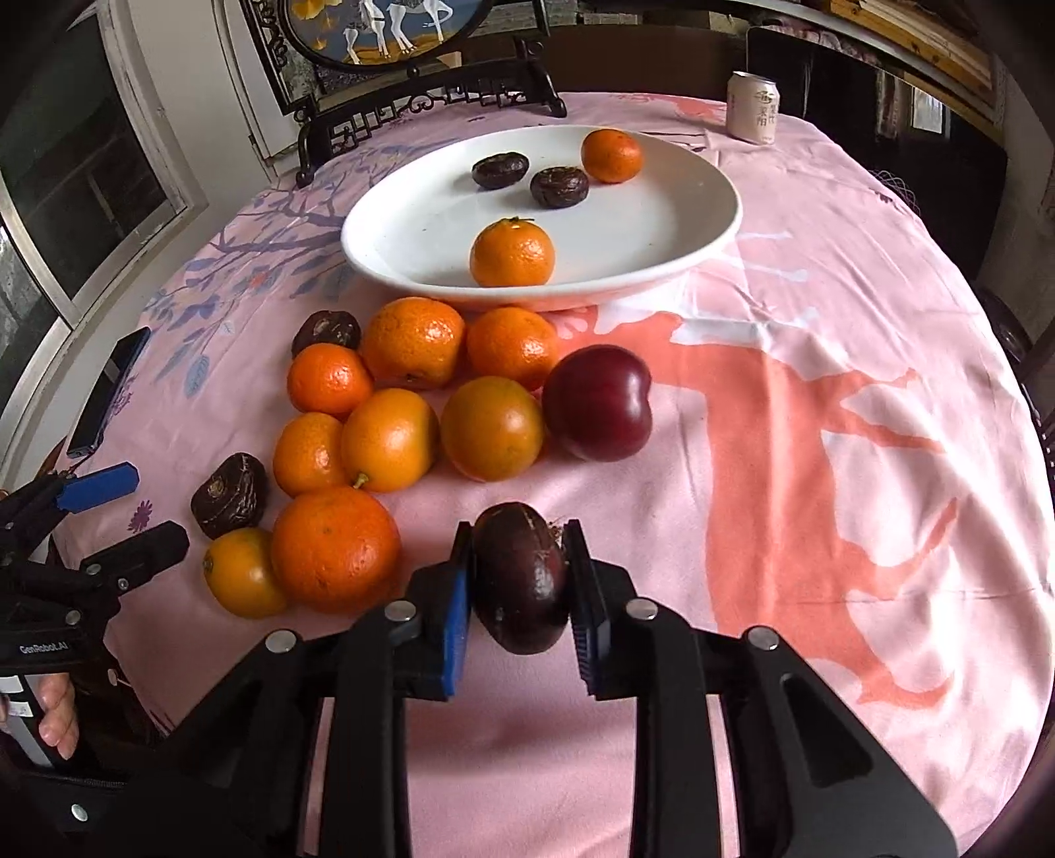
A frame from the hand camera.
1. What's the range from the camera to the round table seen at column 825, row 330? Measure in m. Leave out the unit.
0.16
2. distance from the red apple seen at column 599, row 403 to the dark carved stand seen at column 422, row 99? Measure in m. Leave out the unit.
0.59
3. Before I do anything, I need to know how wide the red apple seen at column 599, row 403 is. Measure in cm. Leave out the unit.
4
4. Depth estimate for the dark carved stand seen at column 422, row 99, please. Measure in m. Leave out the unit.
0.43
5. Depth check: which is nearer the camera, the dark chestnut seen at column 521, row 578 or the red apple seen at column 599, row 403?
dark chestnut
